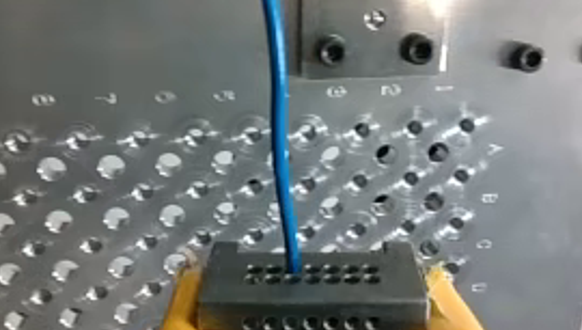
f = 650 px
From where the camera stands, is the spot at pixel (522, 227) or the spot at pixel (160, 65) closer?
The spot at pixel (160, 65)
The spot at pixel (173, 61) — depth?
8.7 inches
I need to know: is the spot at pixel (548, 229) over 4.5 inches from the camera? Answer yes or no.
Yes
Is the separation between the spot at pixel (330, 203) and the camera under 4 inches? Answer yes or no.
No
